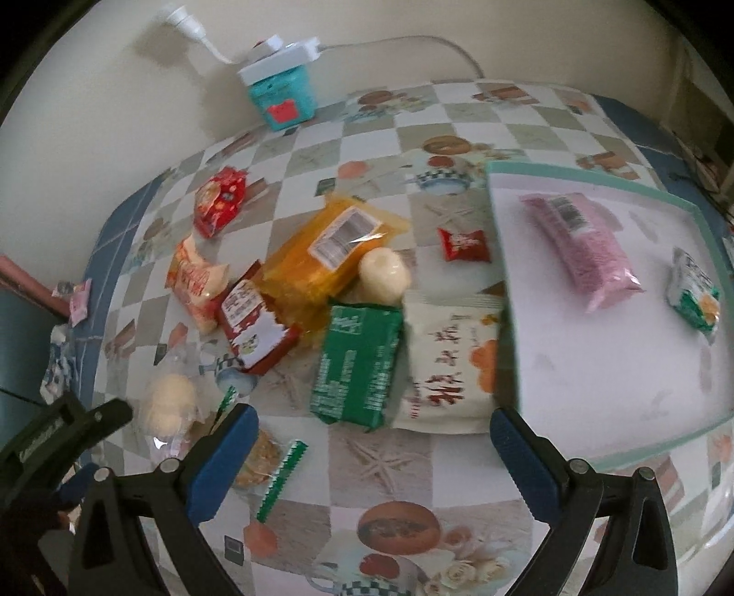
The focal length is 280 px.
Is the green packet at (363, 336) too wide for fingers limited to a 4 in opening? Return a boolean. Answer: false
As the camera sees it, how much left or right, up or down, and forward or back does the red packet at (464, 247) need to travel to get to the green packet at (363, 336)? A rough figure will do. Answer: 3 in left; 2 in down; 1 in back
